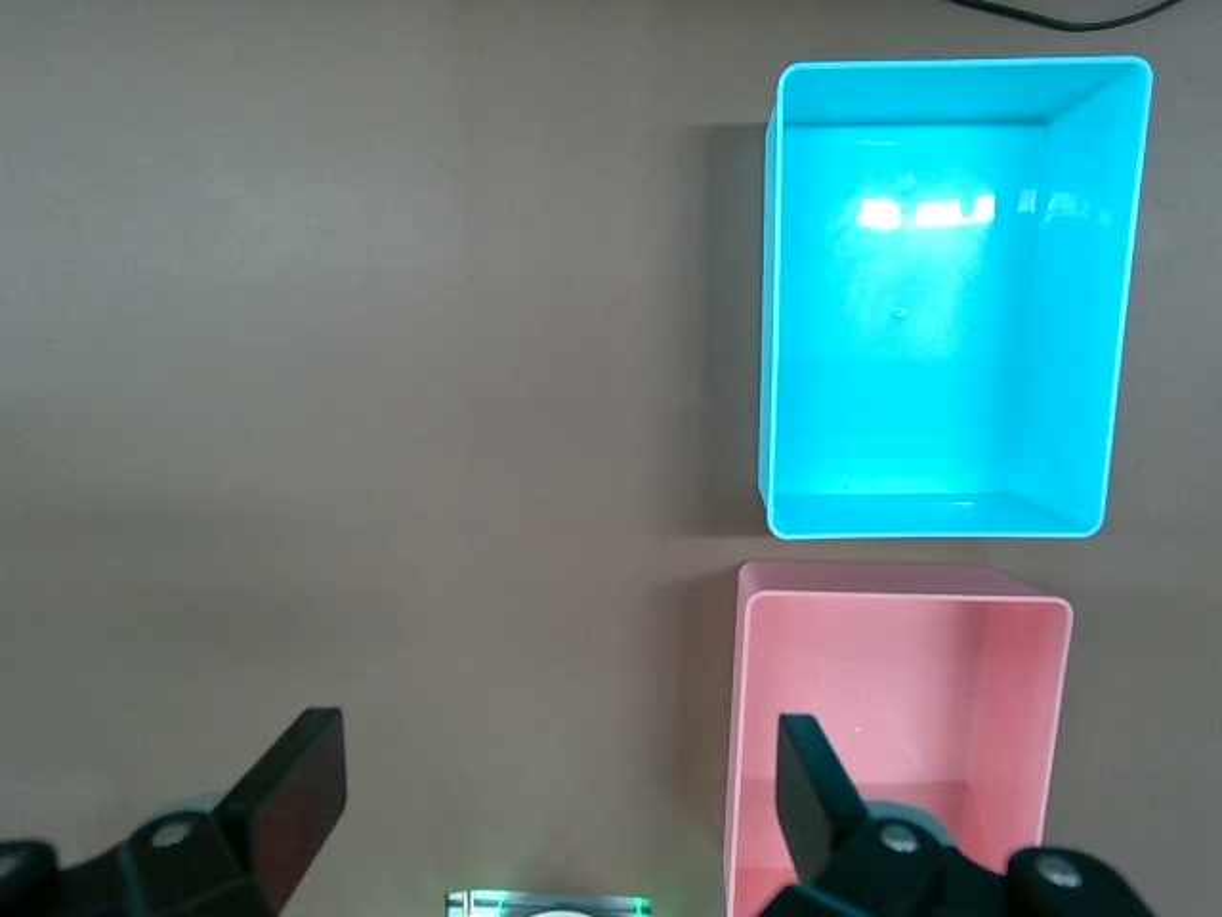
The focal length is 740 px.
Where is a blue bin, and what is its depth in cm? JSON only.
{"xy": [951, 199], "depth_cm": 58.4}
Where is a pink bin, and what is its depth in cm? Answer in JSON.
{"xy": [927, 669], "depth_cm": 64.9}
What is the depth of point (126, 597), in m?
0.660
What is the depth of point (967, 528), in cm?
53.4
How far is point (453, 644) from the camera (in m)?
0.661
